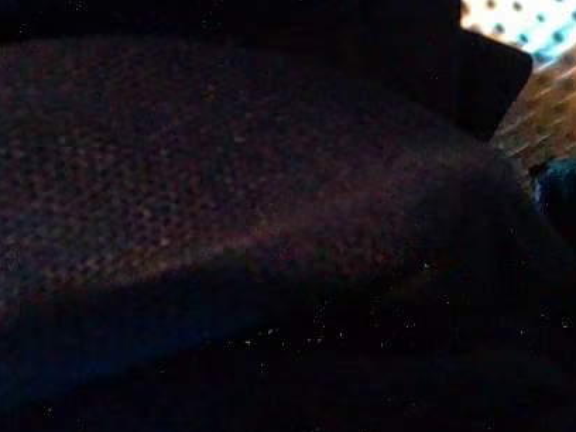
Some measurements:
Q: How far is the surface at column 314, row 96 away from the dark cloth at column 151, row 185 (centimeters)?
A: 1.9
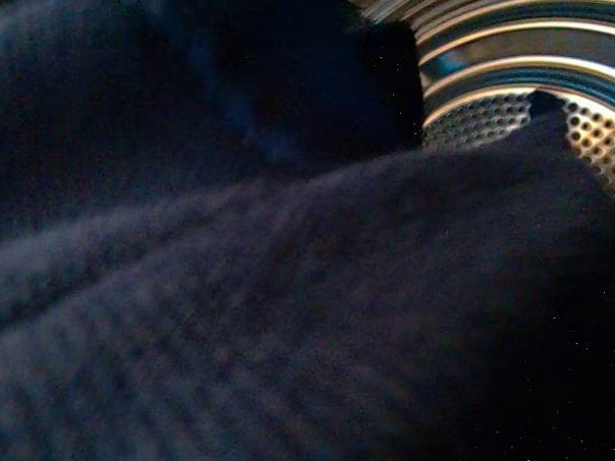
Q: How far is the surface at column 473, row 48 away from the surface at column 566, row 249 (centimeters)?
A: 45.8
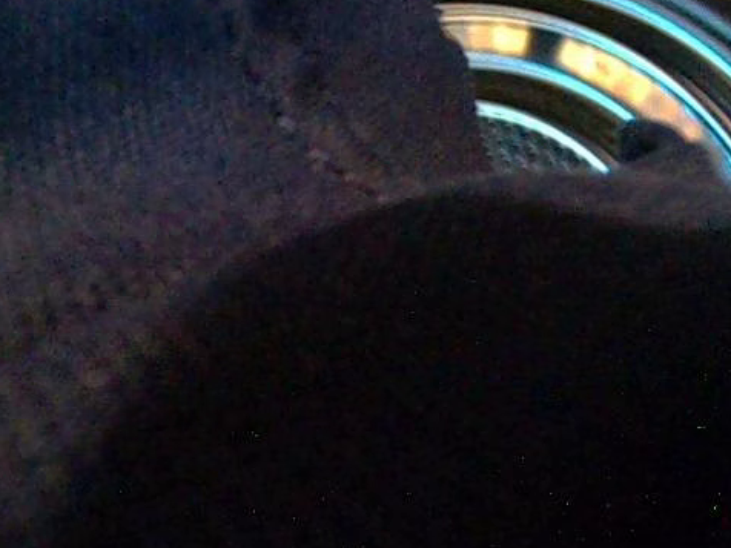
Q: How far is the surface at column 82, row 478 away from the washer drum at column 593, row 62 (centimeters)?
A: 49.4
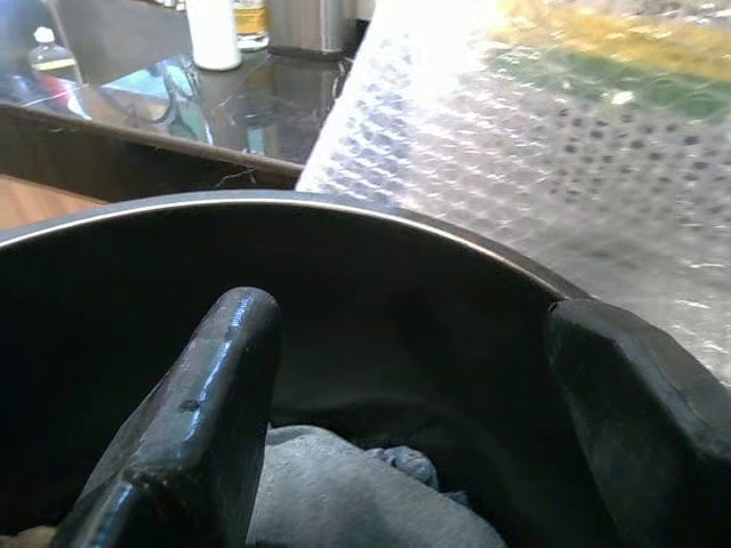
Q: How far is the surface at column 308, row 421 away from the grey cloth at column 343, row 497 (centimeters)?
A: 5.4
